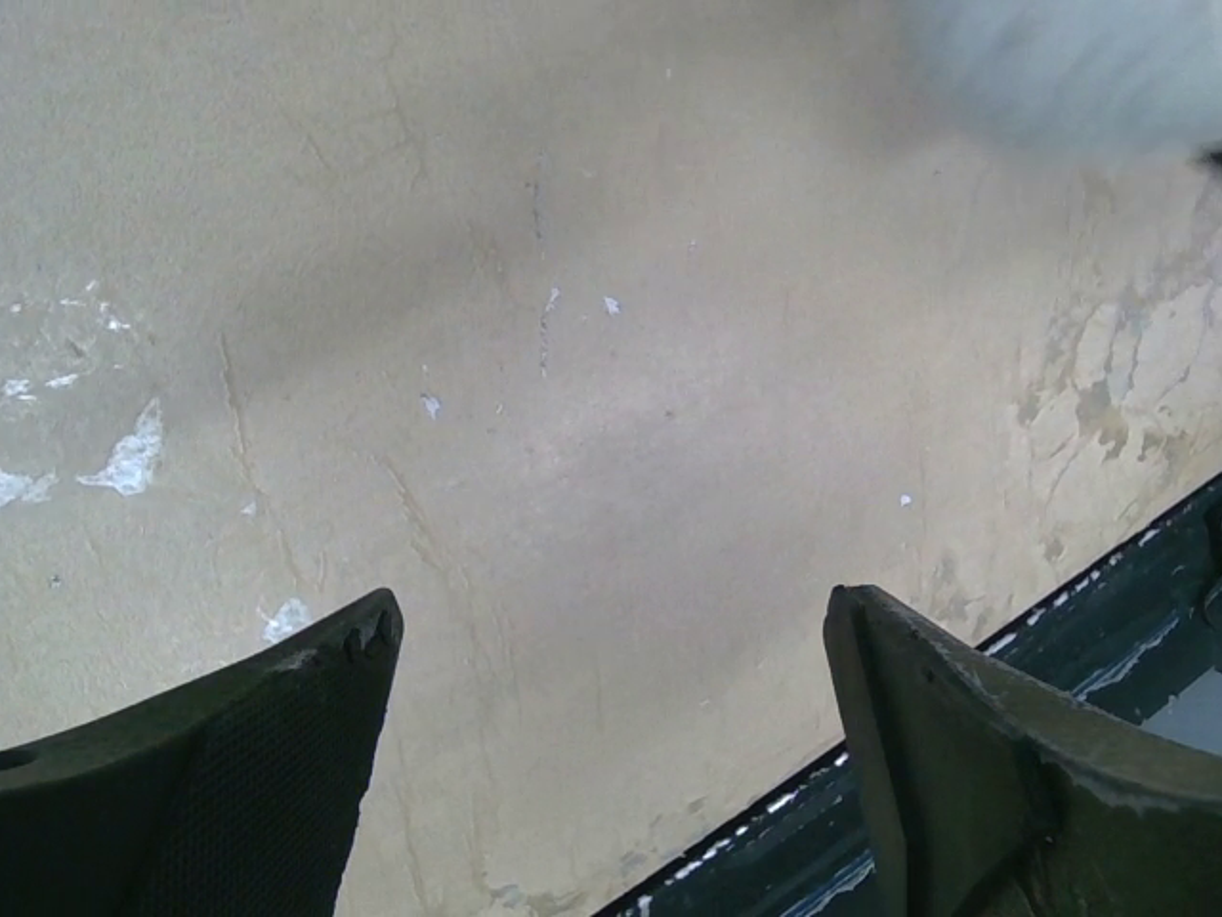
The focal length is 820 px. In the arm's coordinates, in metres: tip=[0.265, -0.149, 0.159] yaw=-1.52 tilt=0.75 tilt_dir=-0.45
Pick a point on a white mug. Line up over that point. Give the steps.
White mug: pixel (1146, 96)
Spot straight below the gripper: (471, 463)
Offset right in the image: about 0.102 m
Offset up in the image: about 0.094 m
Image right, in the arm's axes = (cos(yaw), sin(yaw)) = (cos(-1.52), sin(-1.52)) = (0.051, -0.999)
Image up, in the arm's axes = (-sin(yaw), cos(yaw)) = (0.999, 0.051)
Move = offset right * image right + offset up * image up = 0.102 * (0.051, -0.999) + 0.094 * (0.999, 0.051) = (0.099, -0.097) m
New position = tip + move = (0.265, -0.149) + (0.099, -0.097) = (0.364, -0.246) m
Distance to move = sqrt(0.099^2 + (-0.097)^2) = 0.139 m
Lined up before the move (within 0.02 m)? 0.139 >= 0.02, so no
